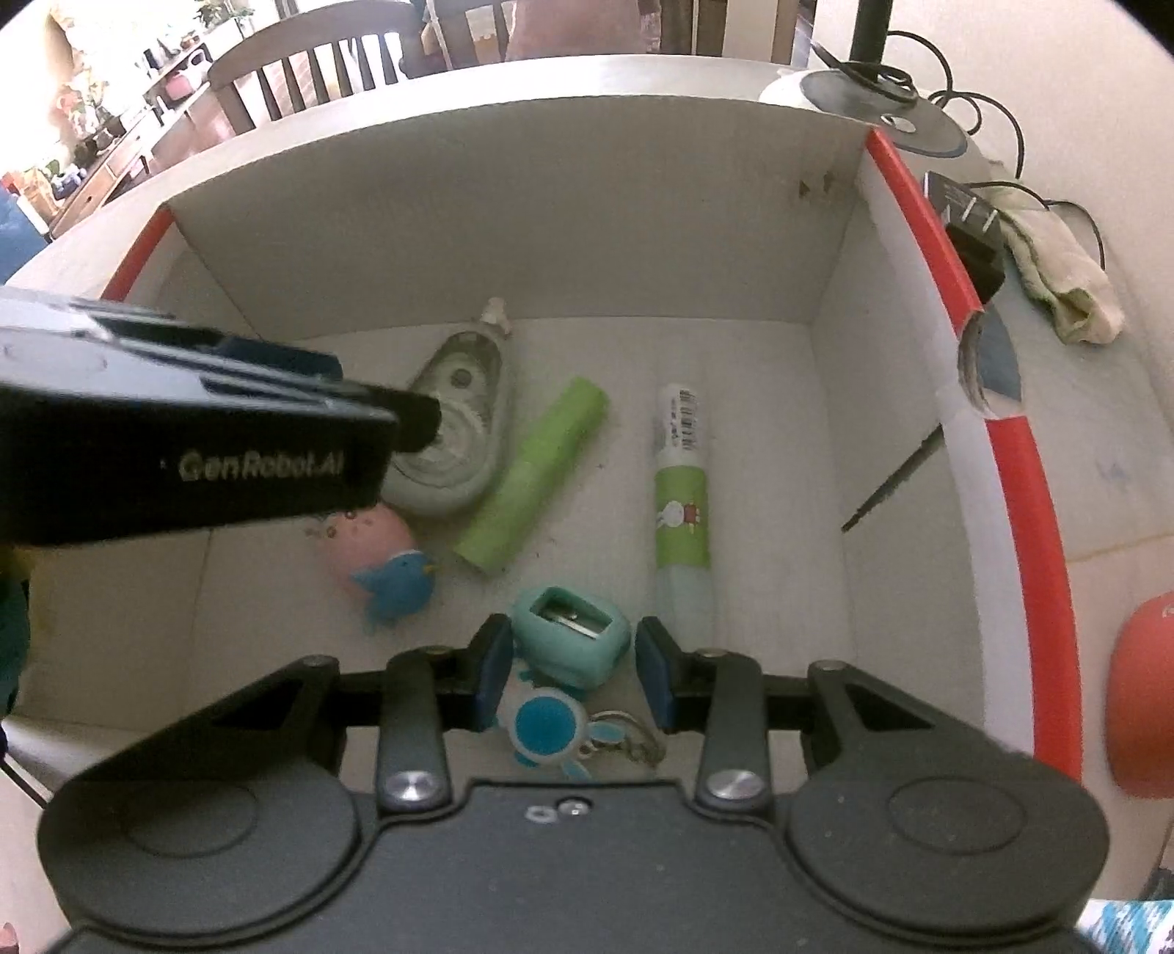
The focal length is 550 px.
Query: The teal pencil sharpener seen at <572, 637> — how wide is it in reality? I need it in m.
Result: around 0.035 m
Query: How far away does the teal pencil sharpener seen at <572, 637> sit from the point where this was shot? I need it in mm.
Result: around 155 mm
